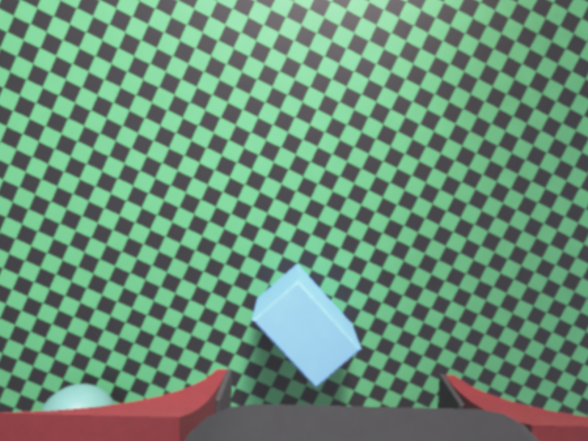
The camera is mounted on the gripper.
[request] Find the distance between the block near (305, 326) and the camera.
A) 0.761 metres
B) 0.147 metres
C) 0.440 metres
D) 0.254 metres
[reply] D) 0.254 metres
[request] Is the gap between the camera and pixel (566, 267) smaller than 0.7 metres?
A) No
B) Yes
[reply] B) Yes
